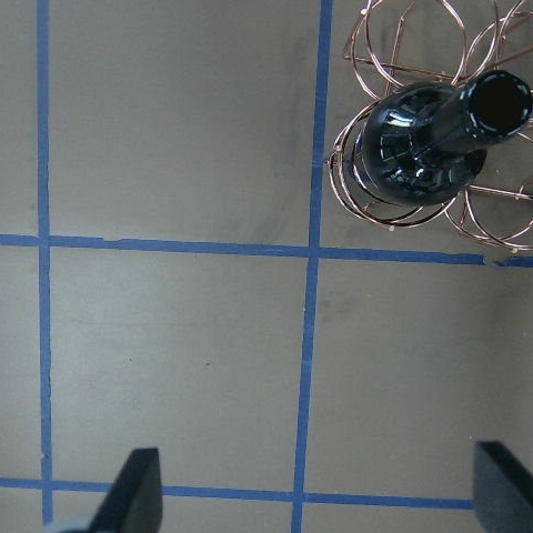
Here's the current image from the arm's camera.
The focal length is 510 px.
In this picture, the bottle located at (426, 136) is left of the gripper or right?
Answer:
I'd say right.
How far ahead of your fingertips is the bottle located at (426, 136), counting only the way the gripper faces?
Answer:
About 10.9 cm.
